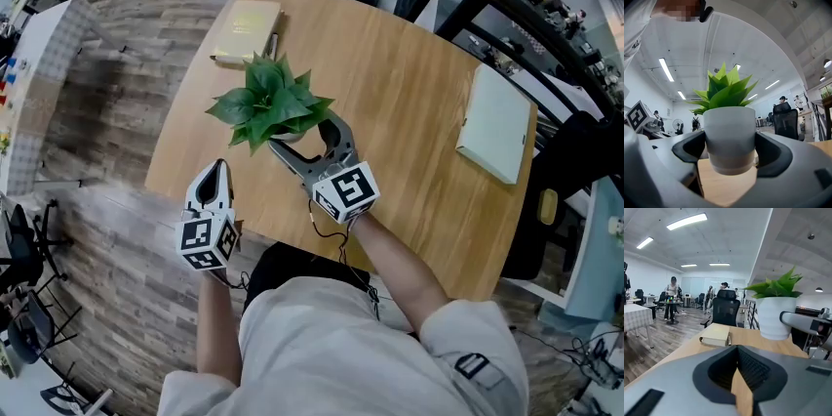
(1) Give the depth of the pot near (775, 318) relative to the camera.
Solution: 0.15 metres.
(2) Please report the distance between the lens and the spot at pixel (752, 255).
Solution: 3.69 metres.
(3) For this image, determine the depth of the spot at pixel (748, 279).
Solution: 4.96 metres.
(4) Give me the depth of the spot at pixel (770, 344).
Solution: 0.48 metres.
(5) Compute the norm of the vector from the pot near (775, 318) to the spot at pixel (776, 253).
Solution: 4.53 metres.
(6) I need the actual distance from the spot at pixel (765, 333) to the spot at pixel (773, 308), not the on-screen one.
Solution: 0.07 metres.
